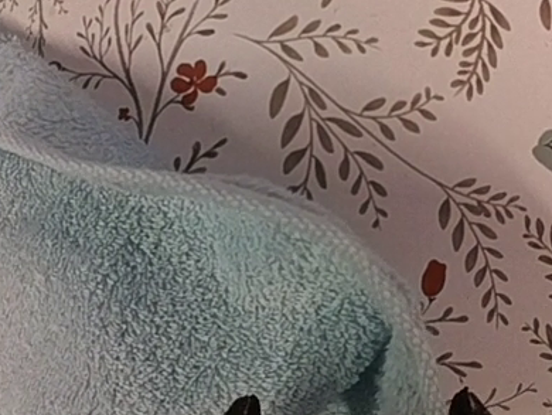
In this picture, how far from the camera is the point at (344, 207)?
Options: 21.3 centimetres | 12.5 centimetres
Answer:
12.5 centimetres
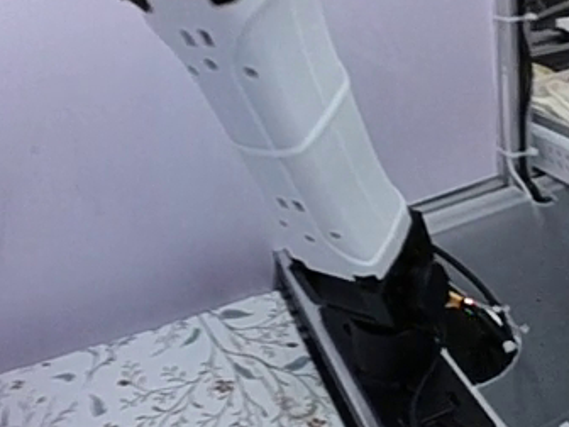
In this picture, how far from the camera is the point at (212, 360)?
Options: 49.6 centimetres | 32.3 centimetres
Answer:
49.6 centimetres
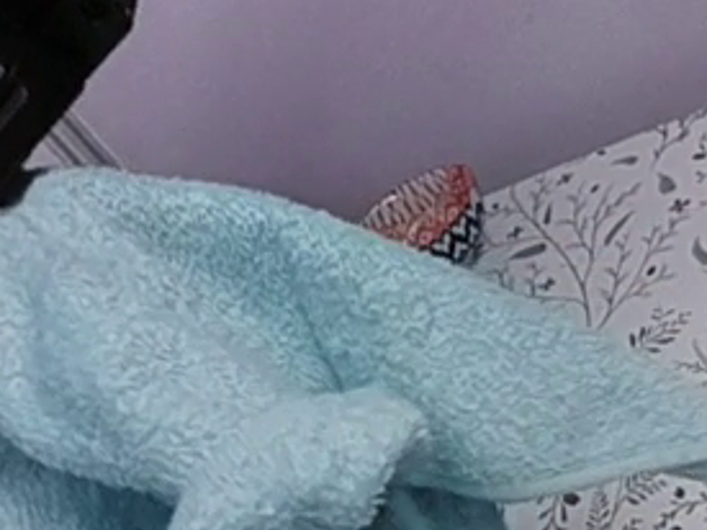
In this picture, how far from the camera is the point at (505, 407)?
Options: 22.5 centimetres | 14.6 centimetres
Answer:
22.5 centimetres
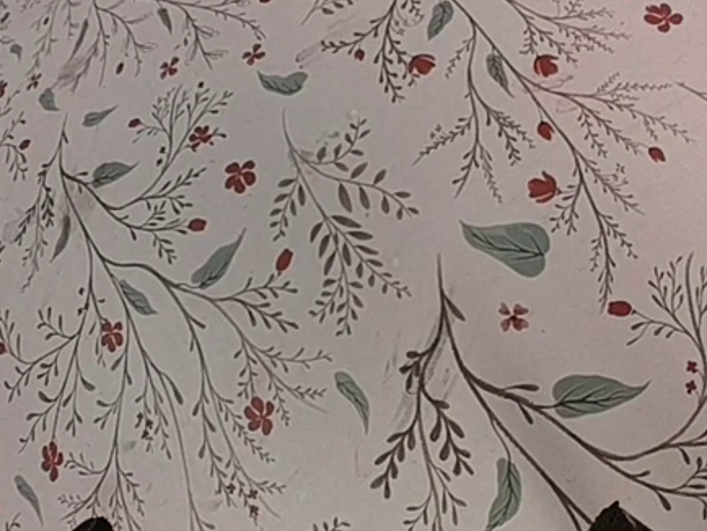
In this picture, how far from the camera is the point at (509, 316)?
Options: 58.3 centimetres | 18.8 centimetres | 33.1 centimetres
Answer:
18.8 centimetres
